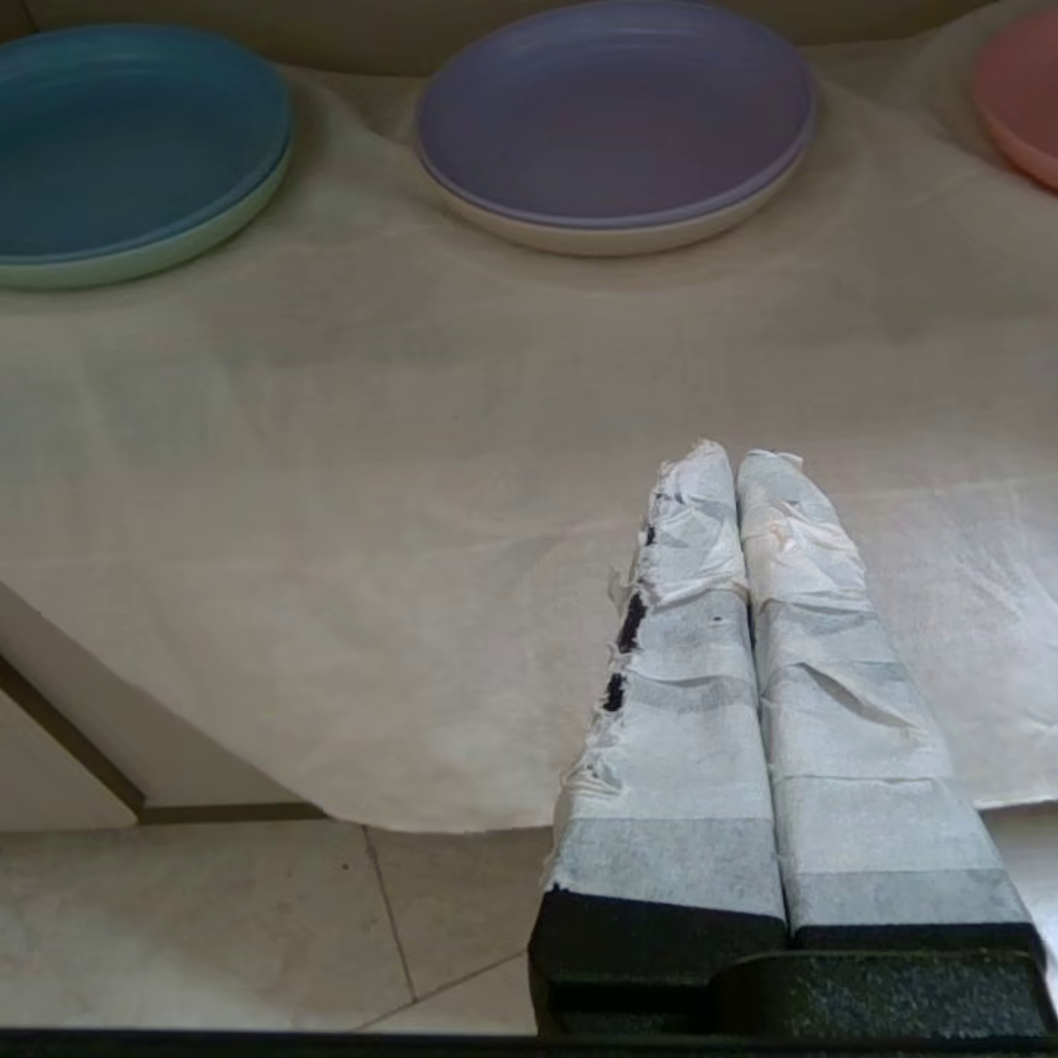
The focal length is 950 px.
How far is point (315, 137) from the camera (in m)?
0.529
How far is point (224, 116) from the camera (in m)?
0.522
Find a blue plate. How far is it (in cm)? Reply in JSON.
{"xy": [87, 137], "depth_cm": 52.0}
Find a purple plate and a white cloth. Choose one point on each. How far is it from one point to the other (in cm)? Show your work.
Purple plate: at (616, 115), depth: about 50.5 cm
White cloth: at (290, 453), depth: about 42.5 cm
Gap across the image: about 23.6 cm
Depth gap = 50.5 - 42.5 = 8.0 cm
Straight-line distance = sqrt(gap across the image^2 + depth gap^2) = sqrt(23.6^2 + 8.0^2) = 24.9 cm
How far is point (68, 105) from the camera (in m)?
0.532
